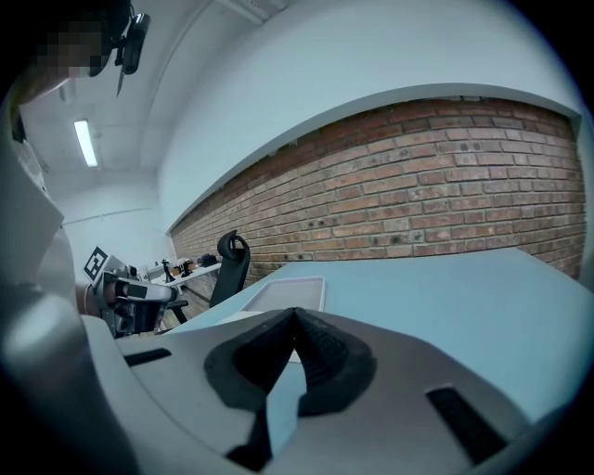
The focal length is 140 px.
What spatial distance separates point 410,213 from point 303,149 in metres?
0.620

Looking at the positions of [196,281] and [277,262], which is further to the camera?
[196,281]

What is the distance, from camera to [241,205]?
1037 mm

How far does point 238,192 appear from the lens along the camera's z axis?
1.026 m

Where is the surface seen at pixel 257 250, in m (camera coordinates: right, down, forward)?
(-0.291, 0.085, 1.036)

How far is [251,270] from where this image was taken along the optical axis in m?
1.129

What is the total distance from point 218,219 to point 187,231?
1.144m

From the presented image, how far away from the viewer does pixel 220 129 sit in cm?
81.3

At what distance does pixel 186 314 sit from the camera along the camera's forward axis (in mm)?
1634

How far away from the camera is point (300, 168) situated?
72.3cm

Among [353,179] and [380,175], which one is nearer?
[380,175]

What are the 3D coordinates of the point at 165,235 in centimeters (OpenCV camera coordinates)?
(-306.7, -8.7, 260.2)

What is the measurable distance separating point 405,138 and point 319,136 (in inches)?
16.00

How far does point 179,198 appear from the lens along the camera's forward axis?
1491mm

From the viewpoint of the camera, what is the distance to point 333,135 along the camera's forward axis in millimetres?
590

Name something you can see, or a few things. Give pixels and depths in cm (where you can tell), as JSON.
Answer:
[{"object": "tray", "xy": [290, 291], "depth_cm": 46.3}, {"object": "brick wall", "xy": [446, 195]}]

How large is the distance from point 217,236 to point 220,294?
0.755 m
